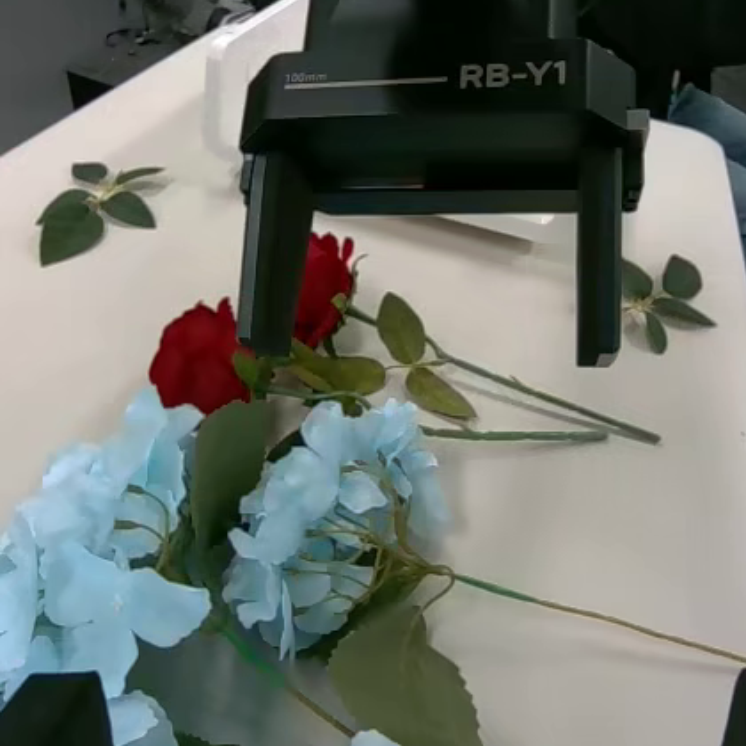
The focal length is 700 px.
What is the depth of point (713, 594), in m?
0.415
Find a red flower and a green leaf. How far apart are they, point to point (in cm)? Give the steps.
Red flower: at (196, 356), depth ≈ 42.1 cm
Green leaf: at (404, 333), depth ≈ 54.8 cm
Offset across the image ≈ 12.3 cm
Depth offset = 54.8 − 42.1 = 12.7 cm
Distance = √(offset across the image² + depth offset²) = √(12.3² + 12.7²) = 17.7 cm
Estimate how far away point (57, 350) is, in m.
0.493
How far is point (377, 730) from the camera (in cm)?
26.6
